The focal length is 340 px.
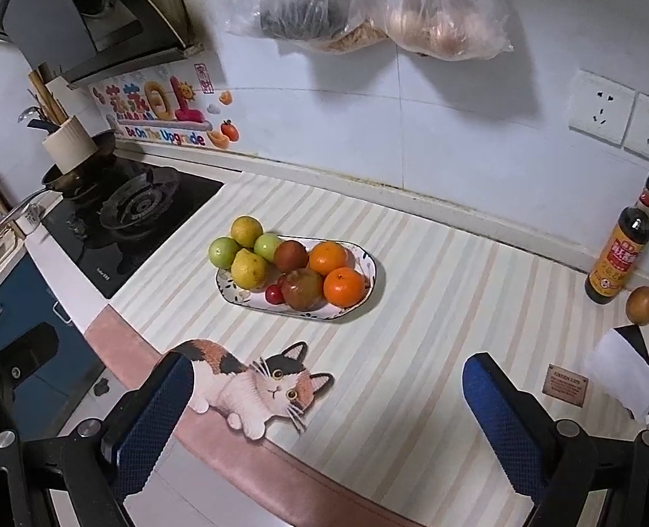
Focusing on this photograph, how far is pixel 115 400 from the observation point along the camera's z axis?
1265mm

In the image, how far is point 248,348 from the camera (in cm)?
50.6

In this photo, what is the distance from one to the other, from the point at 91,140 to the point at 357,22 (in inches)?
37.99

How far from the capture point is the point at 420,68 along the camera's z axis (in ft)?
1.392

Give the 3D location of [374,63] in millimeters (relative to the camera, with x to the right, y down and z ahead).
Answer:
(76, -306, 457)

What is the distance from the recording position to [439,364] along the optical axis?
0.441 meters

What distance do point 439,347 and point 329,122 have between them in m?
0.431

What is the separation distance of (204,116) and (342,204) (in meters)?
0.426

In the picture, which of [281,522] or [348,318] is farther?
[281,522]

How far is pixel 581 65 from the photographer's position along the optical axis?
0.921ft

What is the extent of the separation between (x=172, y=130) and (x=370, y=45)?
694 millimetres

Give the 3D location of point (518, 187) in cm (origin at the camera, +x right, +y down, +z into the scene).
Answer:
(31.0, -12.1, 47.5)

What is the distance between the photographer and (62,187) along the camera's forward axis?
0.808 m

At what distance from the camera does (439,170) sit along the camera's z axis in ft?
1.786

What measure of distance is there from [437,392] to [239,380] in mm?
280

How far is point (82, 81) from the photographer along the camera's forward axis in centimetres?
78.4

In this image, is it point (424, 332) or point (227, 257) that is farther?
point (227, 257)

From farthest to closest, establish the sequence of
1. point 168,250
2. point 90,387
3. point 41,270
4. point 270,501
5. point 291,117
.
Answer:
point 90,387 → point 41,270 → point 168,250 → point 291,117 → point 270,501

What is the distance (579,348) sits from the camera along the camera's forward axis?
1.322 feet

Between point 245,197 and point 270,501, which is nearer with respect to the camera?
point 270,501

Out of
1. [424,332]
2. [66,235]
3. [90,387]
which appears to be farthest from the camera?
[90,387]

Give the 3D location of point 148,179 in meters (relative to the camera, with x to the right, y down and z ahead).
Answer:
(-0.482, -0.227, 0.827)

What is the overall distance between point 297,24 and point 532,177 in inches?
15.96
